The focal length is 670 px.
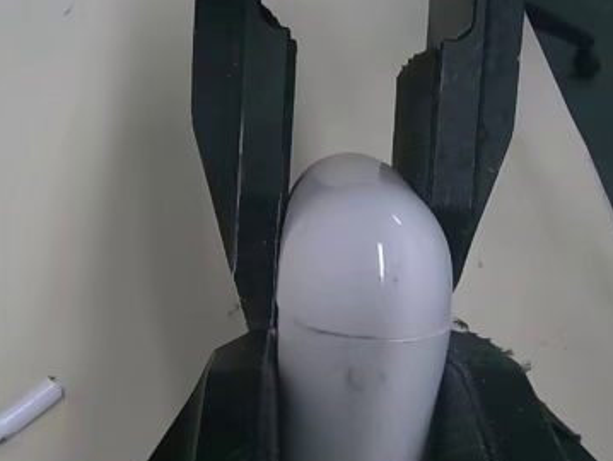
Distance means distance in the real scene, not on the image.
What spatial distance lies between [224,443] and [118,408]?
0.368 ft

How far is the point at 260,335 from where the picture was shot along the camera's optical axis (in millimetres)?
85

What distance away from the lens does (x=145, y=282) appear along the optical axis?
0.195 m

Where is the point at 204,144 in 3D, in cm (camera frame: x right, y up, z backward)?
(-1.5, 1.2, -9.7)

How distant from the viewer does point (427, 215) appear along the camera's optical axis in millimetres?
77

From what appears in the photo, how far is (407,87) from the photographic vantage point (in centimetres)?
11.1

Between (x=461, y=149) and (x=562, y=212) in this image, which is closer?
(x=461, y=149)

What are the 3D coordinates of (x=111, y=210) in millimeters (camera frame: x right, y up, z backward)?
(-62, 6, -213)

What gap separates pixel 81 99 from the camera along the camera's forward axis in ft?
0.813

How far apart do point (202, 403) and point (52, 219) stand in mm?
155

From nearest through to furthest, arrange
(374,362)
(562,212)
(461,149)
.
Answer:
(374,362) → (461,149) → (562,212)

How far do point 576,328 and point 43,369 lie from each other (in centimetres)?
15.1

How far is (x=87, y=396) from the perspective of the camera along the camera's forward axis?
0.169m

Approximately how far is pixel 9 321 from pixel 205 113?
0.380 ft

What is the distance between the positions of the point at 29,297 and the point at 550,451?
0.161 metres

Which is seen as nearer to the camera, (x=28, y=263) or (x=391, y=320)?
(x=391, y=320)

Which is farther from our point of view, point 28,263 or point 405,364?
point 28,263

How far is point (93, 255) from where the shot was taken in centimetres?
20.0

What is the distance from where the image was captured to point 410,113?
10.7 centimetres

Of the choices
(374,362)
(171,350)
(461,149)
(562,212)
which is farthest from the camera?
(562,212)

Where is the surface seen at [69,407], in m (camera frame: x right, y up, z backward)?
(-0.060, -0.045, -0.166)

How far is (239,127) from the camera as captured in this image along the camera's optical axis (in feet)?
0.314
